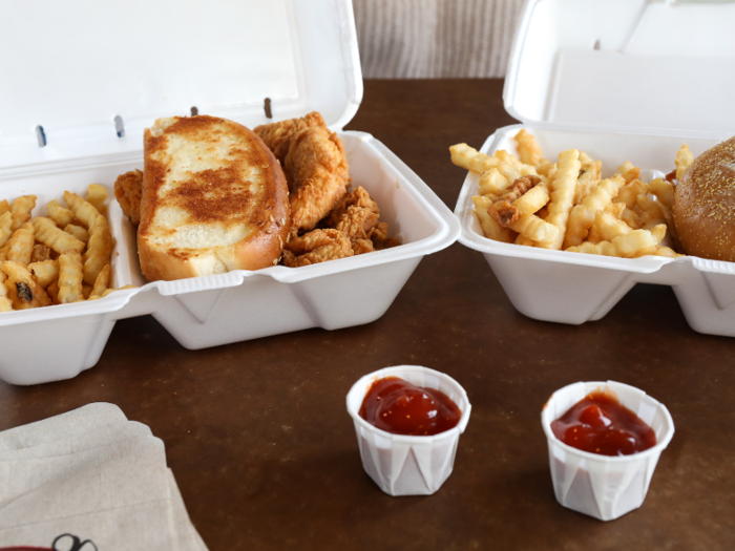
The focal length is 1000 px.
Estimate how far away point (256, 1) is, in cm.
72.2
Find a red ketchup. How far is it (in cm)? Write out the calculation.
Pixel: (604, 427)
Edge pixels: (552, 422), (655, 437)
Apparent span = sqrt((655 - 552)**2 + (437 - 422)**2) = 104 px
Physical span ~ 4.9 cm
Depth = focal length * physical span / apparent span = 1000 * 4.9 / 104 = 47.1 cm
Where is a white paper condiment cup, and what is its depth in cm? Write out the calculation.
Pixel: (604, 471)
Edge pixels: (588, 514), (623, 384)
Apparent span = sqrt((623 - 588)**2 + (514 - 384)**2) = 135 px
Physical span ~ 6.3 cm
Depth = focal length * physical span / apparent span = 1000 * 6.3 / 135 = 46.7 cm
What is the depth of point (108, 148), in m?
0.72
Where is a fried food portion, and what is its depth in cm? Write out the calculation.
Pixel: (315, 176)
Edge pixels: (307, 230), (322, 127)
Apparent span = sqrt((322 - 307)**2 + (230 - 127)**2) = 104 px
Physical span ~ 6.6 cm
Depth = focal length * physical span / apparent span = 1000 * 6.6 / 104 = 63.5 cm
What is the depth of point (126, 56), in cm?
71.3
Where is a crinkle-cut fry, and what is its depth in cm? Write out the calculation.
Pixel: (562, 194)
Edge pixels: (553, 249), (570, 149)
Apparent span = sqrt((570 - 553)**2 + (249 - 149)**2) = 101 px
Physical span ~ 6.0 cm
Depth = focal length * physical span / apparent span = 1000 * 6.0 / 101 = 59.4 cm
